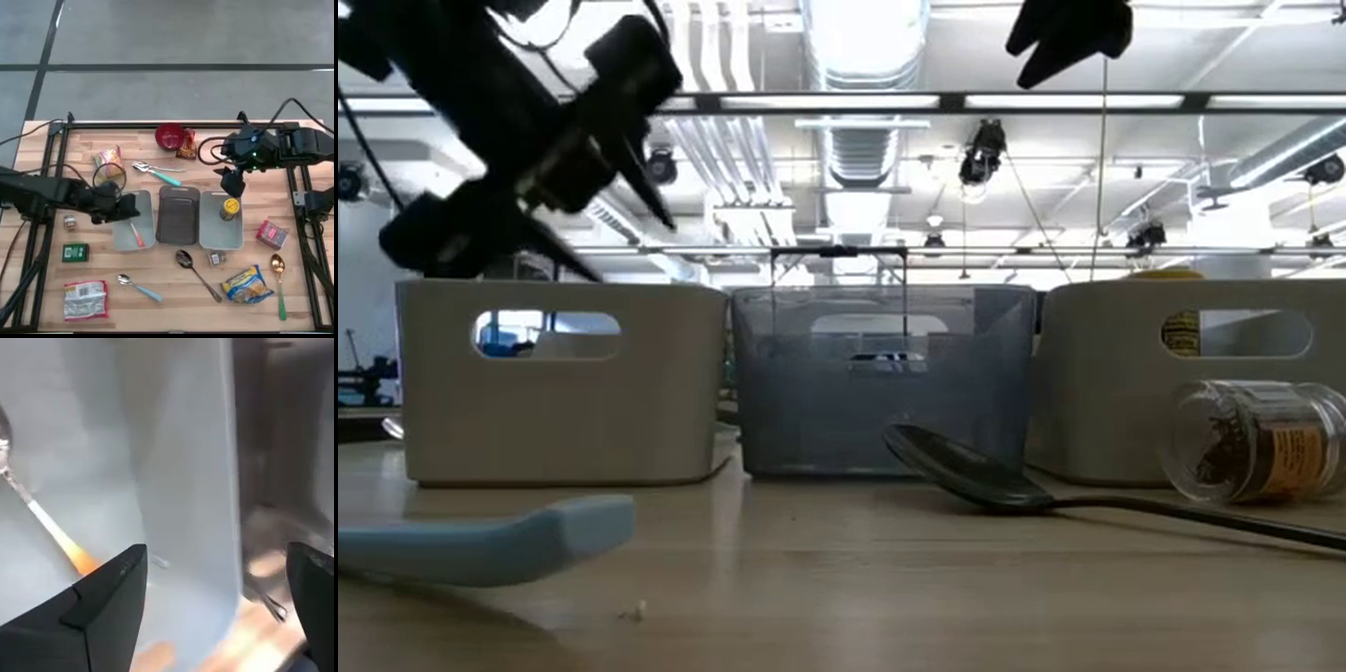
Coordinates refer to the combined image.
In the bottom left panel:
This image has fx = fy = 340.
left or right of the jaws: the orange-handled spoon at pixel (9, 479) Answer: left
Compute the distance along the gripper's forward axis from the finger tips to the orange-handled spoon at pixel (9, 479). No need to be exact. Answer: Around 6 centimeters to go.
